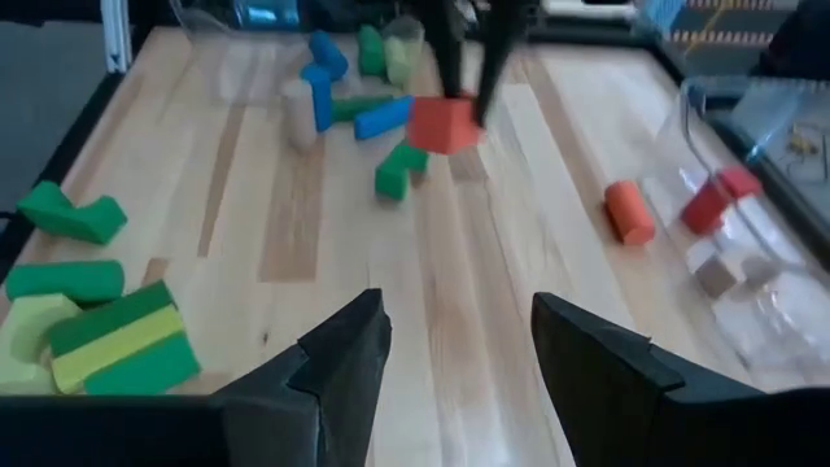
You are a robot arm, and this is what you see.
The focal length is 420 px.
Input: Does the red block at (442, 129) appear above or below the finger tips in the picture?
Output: above
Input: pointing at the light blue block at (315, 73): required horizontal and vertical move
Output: left by 12cm / up by 6cm
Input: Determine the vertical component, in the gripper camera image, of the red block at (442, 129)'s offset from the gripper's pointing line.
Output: up by 3cm
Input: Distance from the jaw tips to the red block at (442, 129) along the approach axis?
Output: 14cm
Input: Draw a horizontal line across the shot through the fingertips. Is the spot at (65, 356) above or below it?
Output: below
